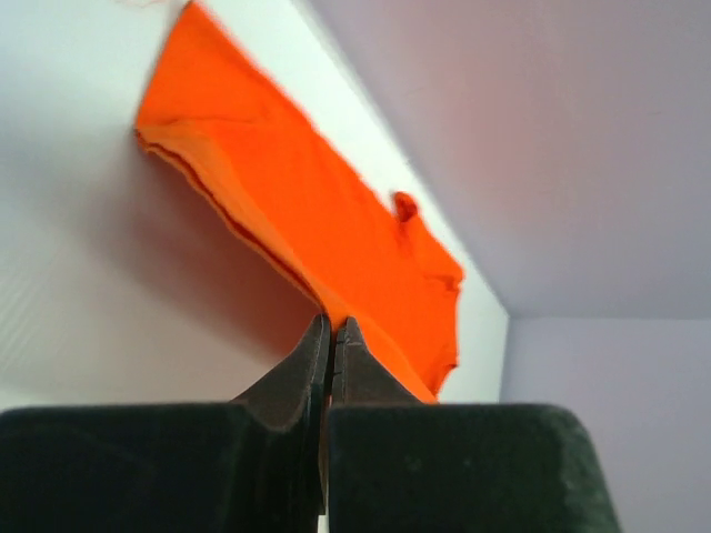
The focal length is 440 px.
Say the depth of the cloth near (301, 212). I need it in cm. Somewhere near 45.0 centimetres.
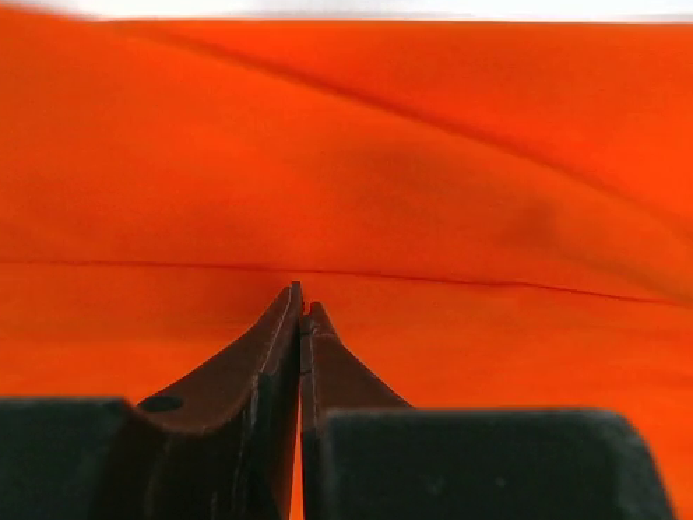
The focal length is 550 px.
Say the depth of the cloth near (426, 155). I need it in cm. Somewhere near 16.2 centimetres.
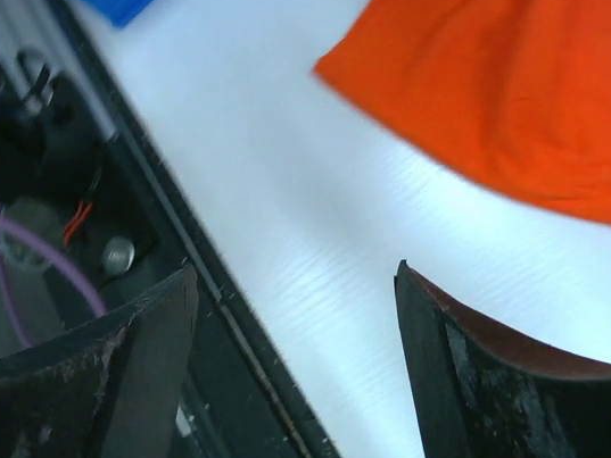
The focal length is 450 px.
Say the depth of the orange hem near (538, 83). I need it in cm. Somewhere near 26.5 centimetres.
